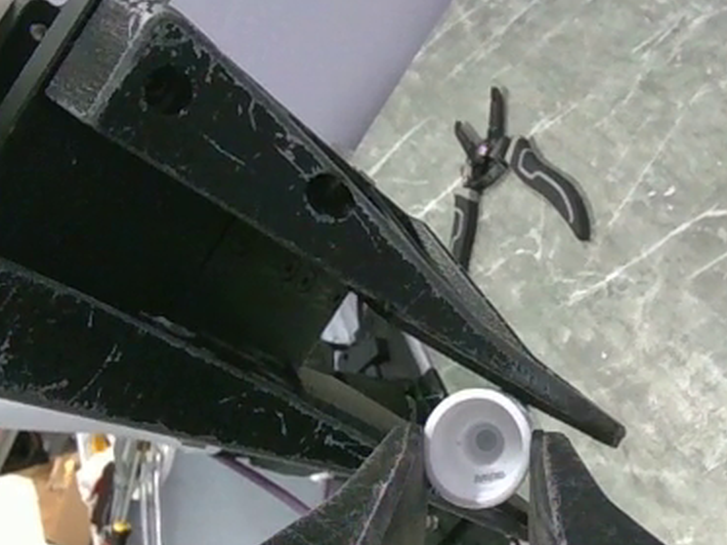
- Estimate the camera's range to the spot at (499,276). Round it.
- 58 cm
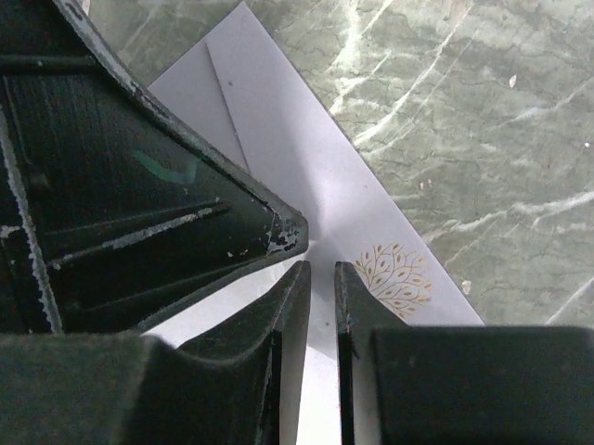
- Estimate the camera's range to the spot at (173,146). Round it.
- 11 cm
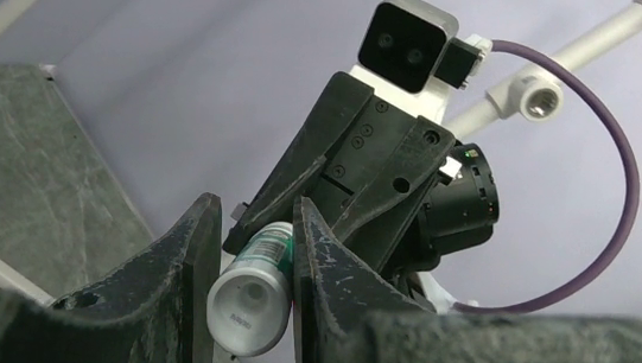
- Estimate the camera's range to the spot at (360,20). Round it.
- 80 cm
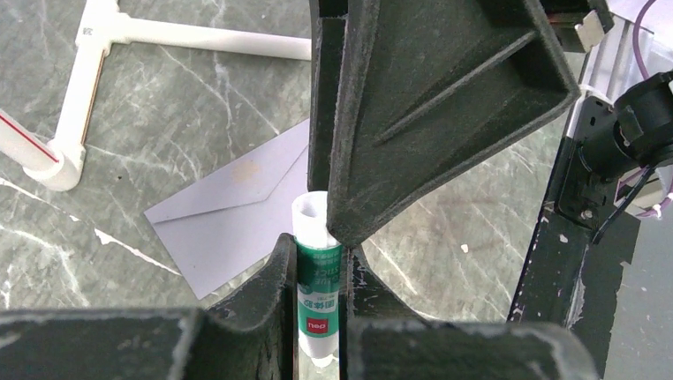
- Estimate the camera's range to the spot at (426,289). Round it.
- 41 cm
